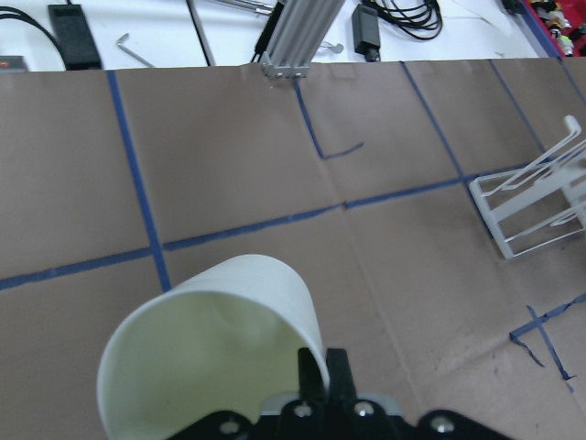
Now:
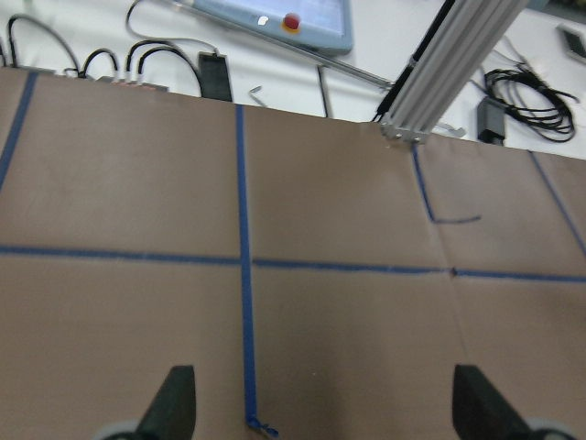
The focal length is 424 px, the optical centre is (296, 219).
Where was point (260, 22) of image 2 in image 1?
out of view
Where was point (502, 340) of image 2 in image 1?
[391, 254]
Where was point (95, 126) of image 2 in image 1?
out of view
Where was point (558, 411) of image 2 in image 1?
[437, 299]
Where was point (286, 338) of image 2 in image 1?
hidden
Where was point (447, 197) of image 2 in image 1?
[332, 132]
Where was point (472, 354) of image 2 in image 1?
[368, 273]
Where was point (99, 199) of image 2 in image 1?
out of view
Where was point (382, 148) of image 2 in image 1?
[264, 93]
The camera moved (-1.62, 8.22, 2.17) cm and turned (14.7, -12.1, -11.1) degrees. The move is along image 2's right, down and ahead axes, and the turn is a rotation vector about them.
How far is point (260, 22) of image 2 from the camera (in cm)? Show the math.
Same point in image 1: out of view, so can't triangulate
Depth by eye: about 71.4 cm
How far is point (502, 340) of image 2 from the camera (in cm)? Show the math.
Same point in image 1: (391, 254)
Lens distortion: small
Without the rotation = (391, 254) rotated by (-14.7, 12.1, 11.1) degrees = (480, 406)
Parallax in y = 406 - 340 = 66 px
Pixels from centre = 406 - 219 = 187 px
Depth = (focal length * move down - pixels from centre * move ahead) / parallax = (424 * 8.22 - 187 * 2.17) / 66 = (3485.28 - 405.79) / 66 = 3079.49 / 66 = 46.7 cm
